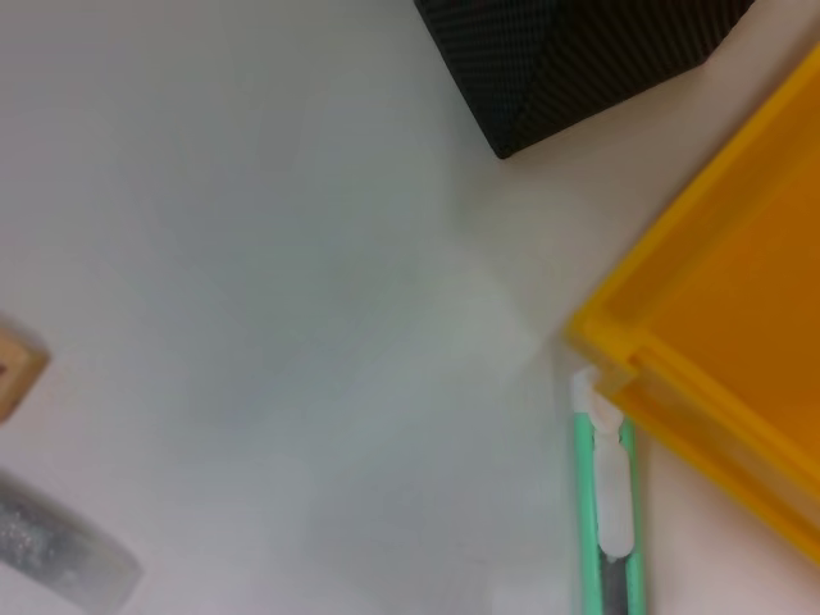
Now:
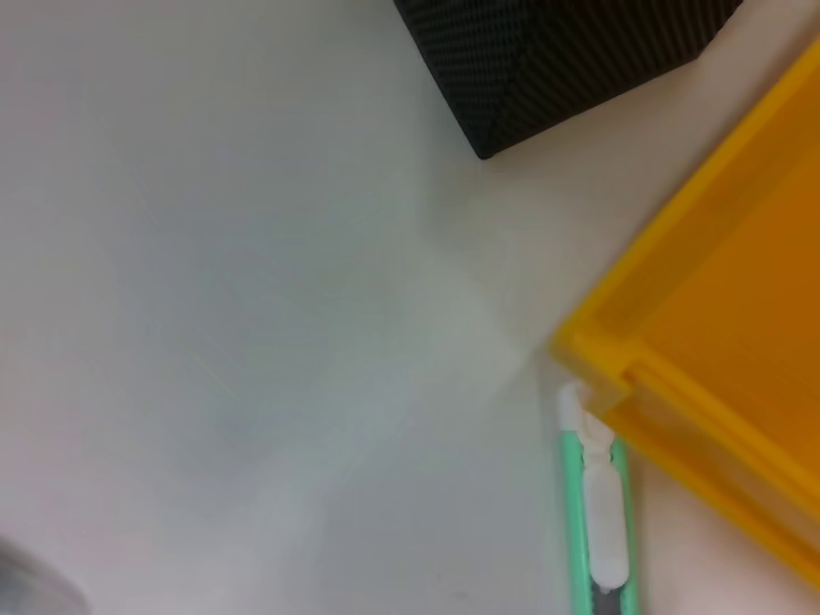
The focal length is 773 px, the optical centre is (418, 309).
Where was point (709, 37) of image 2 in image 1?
[714, 43]
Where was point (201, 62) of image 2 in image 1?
[238, 64]
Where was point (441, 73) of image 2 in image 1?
[463, 76]
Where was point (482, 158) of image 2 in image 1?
[501, 157]
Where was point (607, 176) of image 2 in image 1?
[620, 173]
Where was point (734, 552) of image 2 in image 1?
[735, 528]
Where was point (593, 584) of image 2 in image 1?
[601, 553]
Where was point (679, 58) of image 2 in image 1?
[693, 61]
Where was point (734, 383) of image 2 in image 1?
[737, 370]
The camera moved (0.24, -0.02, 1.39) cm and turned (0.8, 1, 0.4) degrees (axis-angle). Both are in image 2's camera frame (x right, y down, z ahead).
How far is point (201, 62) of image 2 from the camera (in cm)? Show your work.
Same point in image 1: (238, 64)
Lens distortion: small
Without the rotation = (238, 64) rotated by (-0.8, -1, -0.4) degrees = (223, 76)
Parallax in x = 223 - 201 = 22 px
Pixels from centre = 223 - 418 = -195 px
Depth = (focal length × move right - pixels from centre × move ahead) / parallax = (773 × 0.24 - (-195) × 1.39) / 22 = (185.52 - (-271.05)) / 22 = 456.57 / 22 = 20.8 cm
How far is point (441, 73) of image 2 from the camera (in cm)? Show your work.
Same point in image 1: (463, 76)
Lens distortion: small
Without the rotation = (463, 76) rotated by (-0.8, -1, -0.4) degrees = (448, 88)
Parallax in y = 88 - 73 = 15 px
Pixels from centre = 88 - 309 = -221 px
Depth = (focal length × move down - pixels from centre × move ahead) / parallax = (773 × (-0.02) - (-221) × 1.39) / 15 = (-15.46 - (-307.19)) / 15 = 291.73 / 15 = 19.4 cm
